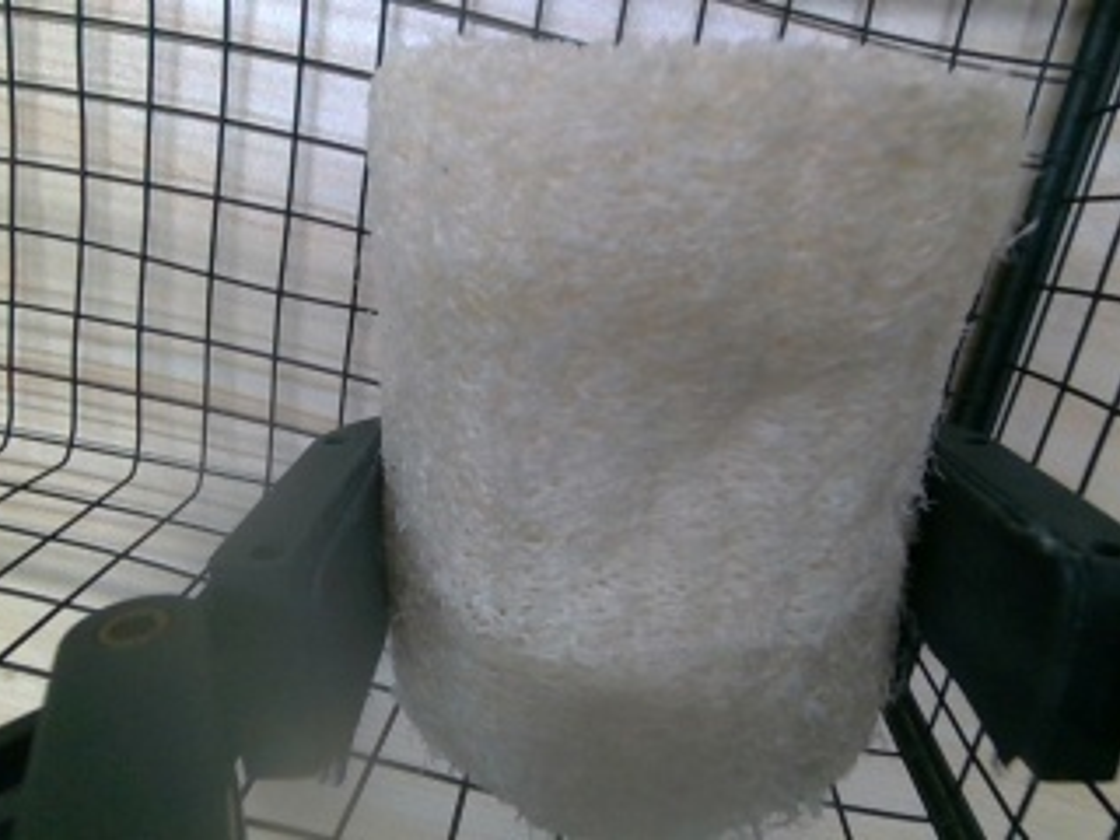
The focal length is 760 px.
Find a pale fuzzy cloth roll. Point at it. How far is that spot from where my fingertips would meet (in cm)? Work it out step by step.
Where the fingertips would meet: pixel (636, 463), depth ≈ 11.2 cm
Pale fuzzy cloth roll: pixel (687, 225), depth ≈ 5.7 cm
Forward = object depth − fingertip depth = 5.7 − 11.2 = -5.5 cm
Right of the fingertips ≈ -0.1 cm
Down from the fingertips ≈ -2.1 cm
Distance = √(forward² + right² + down²) = √((-5.5)² + (-0.1)² + (-2.1)²) = 5.9 cm
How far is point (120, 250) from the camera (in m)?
0.139
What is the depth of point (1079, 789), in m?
0.148
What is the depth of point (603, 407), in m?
0.063
